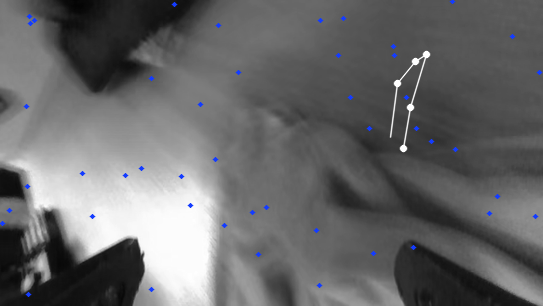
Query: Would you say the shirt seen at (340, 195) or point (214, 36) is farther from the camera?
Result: point (214, 36)
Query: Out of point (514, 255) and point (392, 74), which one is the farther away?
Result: point (392, 74)
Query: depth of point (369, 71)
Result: around 19.5 centimeters
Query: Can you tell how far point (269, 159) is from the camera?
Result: around 20.9 centimeters
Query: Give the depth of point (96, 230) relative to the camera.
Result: around 36.0 centimeters
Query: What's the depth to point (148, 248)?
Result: around 28.7 centimeters
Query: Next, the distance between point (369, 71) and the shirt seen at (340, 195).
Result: around 9.4 centimeters
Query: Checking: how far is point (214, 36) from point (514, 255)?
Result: around 31.4 centimeters
